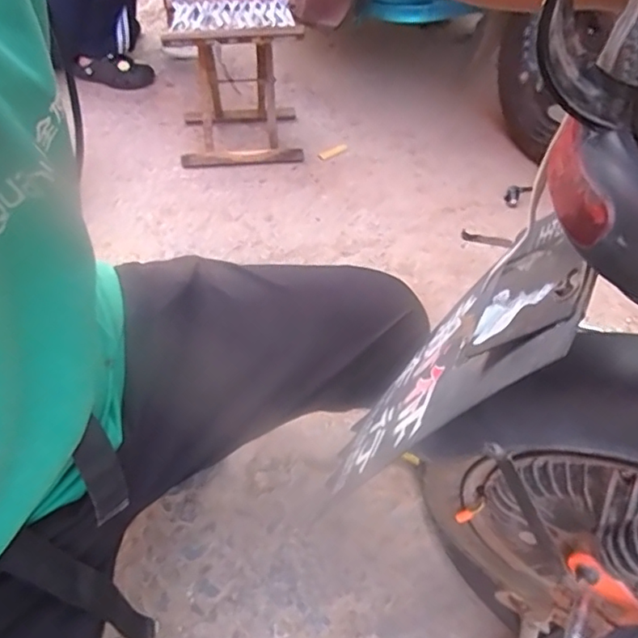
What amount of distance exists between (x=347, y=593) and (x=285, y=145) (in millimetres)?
1124

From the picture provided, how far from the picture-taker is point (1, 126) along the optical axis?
23.3 cm

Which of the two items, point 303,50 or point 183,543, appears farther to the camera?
point 303,50

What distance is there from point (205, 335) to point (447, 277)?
0.713 metres

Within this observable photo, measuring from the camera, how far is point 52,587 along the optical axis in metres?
0.388

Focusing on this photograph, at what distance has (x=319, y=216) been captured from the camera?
126.9 cm

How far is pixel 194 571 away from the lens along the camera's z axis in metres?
0.696

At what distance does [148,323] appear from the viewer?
52.2 cm

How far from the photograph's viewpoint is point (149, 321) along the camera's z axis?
20.60 inches

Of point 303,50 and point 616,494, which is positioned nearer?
point 616,494

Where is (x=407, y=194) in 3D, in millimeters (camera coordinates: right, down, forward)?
(219, -307, 1379)

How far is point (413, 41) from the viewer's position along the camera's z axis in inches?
83.68

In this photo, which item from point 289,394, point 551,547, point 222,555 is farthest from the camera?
point 222,555

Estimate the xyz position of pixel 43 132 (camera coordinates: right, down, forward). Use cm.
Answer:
(-13.1, -8.9, 26.0)

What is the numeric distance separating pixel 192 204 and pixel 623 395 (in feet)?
3.508

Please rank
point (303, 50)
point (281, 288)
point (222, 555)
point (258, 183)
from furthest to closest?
point (303, 50)
point (258, 183)
point (222, 555)
point (281, 288)

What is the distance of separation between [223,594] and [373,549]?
205 millimetres

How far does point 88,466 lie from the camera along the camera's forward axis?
396mm

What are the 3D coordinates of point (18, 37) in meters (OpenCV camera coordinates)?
(-0.126, -0.118, 0.231)

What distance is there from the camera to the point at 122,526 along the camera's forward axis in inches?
18.42

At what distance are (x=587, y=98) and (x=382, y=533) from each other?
0.615 metres

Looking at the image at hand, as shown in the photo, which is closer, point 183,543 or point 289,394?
point 289,394

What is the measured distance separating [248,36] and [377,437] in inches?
40.77
